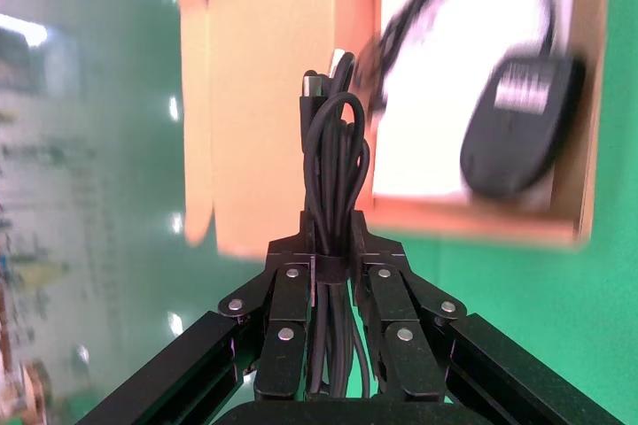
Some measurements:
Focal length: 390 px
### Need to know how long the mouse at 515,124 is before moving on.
95 millimeters

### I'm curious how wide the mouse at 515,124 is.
59 millimeters

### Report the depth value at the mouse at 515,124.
245 millimeters

